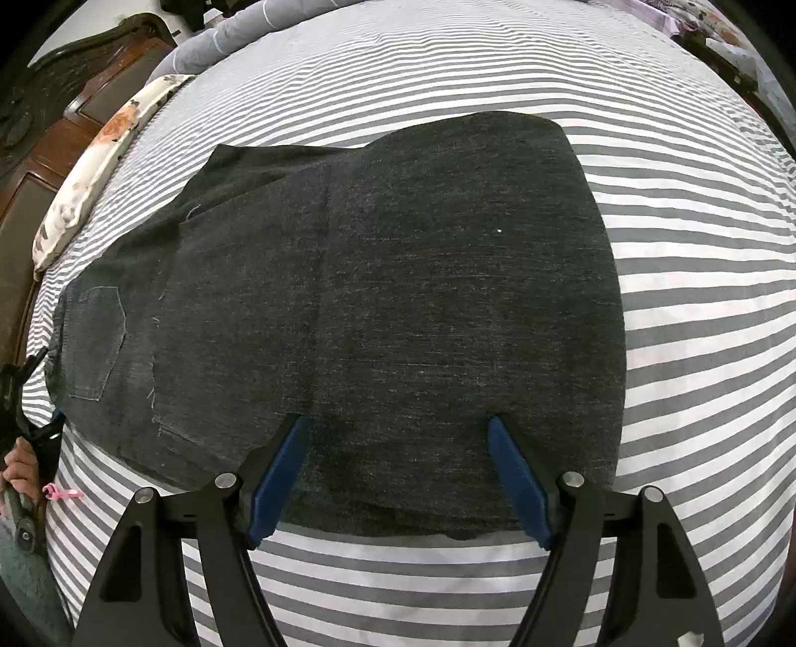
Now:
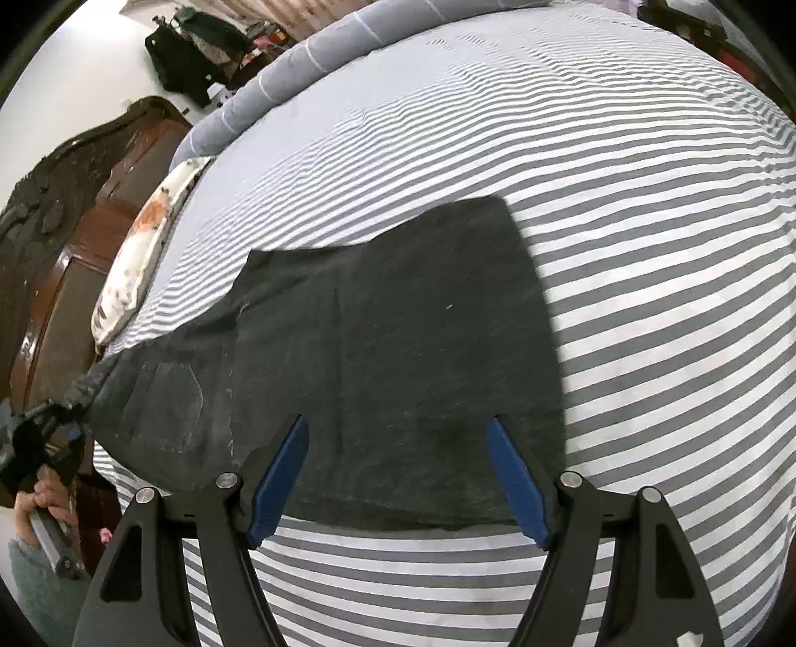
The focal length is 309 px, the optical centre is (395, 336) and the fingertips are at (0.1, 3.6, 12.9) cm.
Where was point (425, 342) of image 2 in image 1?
[462, 272]
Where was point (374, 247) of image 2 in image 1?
[392, 143]
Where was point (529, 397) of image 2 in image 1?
[589, 370]
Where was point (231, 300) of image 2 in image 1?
[178, 203]
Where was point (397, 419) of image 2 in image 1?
[406, 381]
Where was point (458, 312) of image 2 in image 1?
[510, 242]
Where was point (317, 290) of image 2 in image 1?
[298, 191]
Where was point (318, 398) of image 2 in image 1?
[279, 339]
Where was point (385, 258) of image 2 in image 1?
[406, 158]
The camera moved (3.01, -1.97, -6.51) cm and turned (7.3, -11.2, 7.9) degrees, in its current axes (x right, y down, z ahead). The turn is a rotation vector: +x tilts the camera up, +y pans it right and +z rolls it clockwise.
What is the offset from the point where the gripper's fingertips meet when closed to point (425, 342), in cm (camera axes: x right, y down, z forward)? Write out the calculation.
Same point in image 1: (462, 272)
Lens distortion: small
With the camera's turn undone = (462, 272) rotated by (-7.3, 11.2, -7.9) degrees = (519, 296)
Disparity in x = 519 - 425 = 94 px
Pixels from centre = 519 - 395 = 124 px
Depth = (focal length × move right - pixels from centre × move ahead) / disparity = (309 × 3.01 - 124 × (-6.51)) / 94 = (930.09 - (-807.24)) / 94 = 1737.33 / 94 = 18.5 cm
Right of the camera = (x - centre x) × depth / focal length = (425 - 395) × 18.5 / 309 = 1.8 cm
Down from the camera = (y - centre y) × depth / focal length = (342 - 336) × 18.5 / 309 = 0.4 cm
From the fingertips = (right, down, depth) - fingertips = (1.8, 0.4, 18.5) - (0.1, 3.6, 12.9) = (1.7, -3.2, 5.6) cm
Between the fingers? no
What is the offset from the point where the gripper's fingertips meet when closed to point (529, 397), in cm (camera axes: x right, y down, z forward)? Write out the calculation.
Same point in image 1: (589, 370)
Lens distortion: too large to triangulate
Depth by eye ≈ 15.3 cm
Right of the camera ≈ 7.2 cm
Down from the camera ≈ 3.3 cm
From the fingertips = (right, down, depth) - fingertips = (7.2, 3.3, 15.3) - (0.1, 3.6, 12.9) = (7.1, -0.3, 2.4) cm
Between the fingers? no
